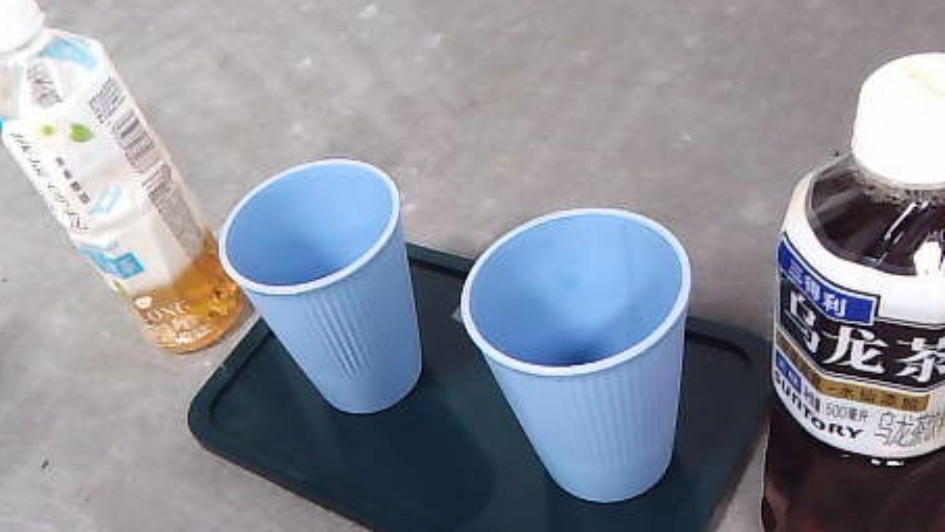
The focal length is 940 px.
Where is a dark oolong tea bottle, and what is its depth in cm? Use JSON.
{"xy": [898, 341], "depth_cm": 24.6}
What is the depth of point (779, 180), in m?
0.492
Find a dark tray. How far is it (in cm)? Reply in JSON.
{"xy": [482, 493], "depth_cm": 42.2}
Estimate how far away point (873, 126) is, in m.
0.226
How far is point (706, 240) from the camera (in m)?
0.481
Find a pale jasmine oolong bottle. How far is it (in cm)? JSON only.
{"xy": [103, 186], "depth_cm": 44.9}
